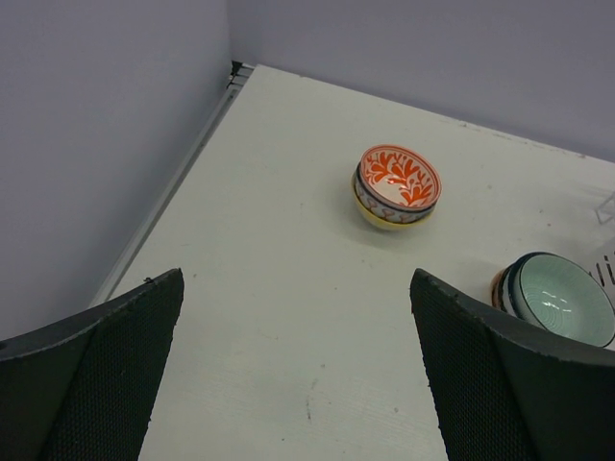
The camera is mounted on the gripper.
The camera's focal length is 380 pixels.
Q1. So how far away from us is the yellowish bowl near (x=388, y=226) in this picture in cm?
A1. I'd say 50.1 cm.

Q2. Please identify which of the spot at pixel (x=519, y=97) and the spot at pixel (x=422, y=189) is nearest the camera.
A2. It looks like the spot at pixel (x=422, y=189) is nearer.

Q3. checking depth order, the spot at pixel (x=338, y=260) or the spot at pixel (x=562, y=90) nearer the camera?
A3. The spot at pixel (x=338, y=260) sits closer.

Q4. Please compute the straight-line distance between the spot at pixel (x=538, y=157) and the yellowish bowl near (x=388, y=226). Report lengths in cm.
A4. Estimated: 39.4 cm.

